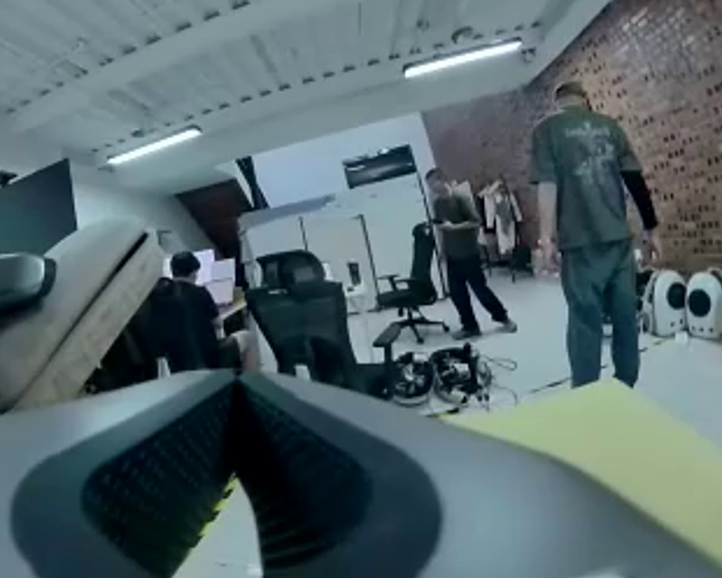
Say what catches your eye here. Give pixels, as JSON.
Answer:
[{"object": "glasses case", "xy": [80, 294]}]

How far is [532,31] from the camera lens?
3342 mm

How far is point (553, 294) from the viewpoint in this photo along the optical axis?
4071 millimetres

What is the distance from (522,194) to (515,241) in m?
0.695

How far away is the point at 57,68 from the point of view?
1642 mm

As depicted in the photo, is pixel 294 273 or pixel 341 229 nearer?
pixel 294 273

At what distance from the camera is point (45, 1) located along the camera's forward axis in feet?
3.337

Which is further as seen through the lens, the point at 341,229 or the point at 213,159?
the point at 341,229

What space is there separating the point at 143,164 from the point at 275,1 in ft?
9.978

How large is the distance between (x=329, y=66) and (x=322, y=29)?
74.2 centimetres

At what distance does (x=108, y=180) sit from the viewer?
11.268ft

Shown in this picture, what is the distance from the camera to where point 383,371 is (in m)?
1.798

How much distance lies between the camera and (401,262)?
5042 millimetres

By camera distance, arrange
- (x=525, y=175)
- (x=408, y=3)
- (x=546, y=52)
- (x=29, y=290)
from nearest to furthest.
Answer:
(x=29, y=290) → (x=408, y=3) → (x=546, y=52) → (x=525, y=175)

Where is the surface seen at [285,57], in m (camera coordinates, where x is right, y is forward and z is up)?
(-0.598, 2.735, 2.131)

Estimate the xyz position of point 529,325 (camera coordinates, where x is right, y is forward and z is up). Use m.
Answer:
(1.554, 3.372, -0.367)

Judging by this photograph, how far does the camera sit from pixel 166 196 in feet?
14.552

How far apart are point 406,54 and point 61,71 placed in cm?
345.6
